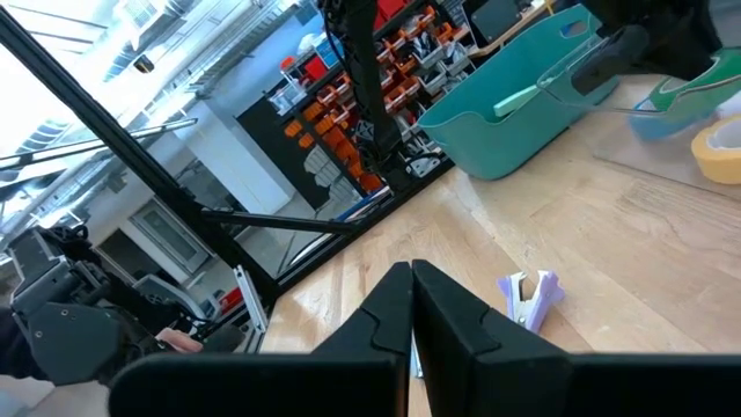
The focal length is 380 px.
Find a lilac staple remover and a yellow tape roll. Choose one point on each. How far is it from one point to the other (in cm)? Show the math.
Lilac staple remover: pixel (526, 311), depth: about 30.2 cm
Yellow tape roll: pixel (716, 144), depth: about 28.9 cm
Offset in the image plane: about 19.5 cm
Depth offset = 30.2 - 28.9 = 1.3 cm
Total distance = sqrt(offset in the image plane^2 + depth offset^2) = sqrt(19.5^2 + 1.3^2) = 19.5 cm
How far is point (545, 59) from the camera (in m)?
0.628
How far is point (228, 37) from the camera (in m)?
4.387
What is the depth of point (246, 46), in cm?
455.5
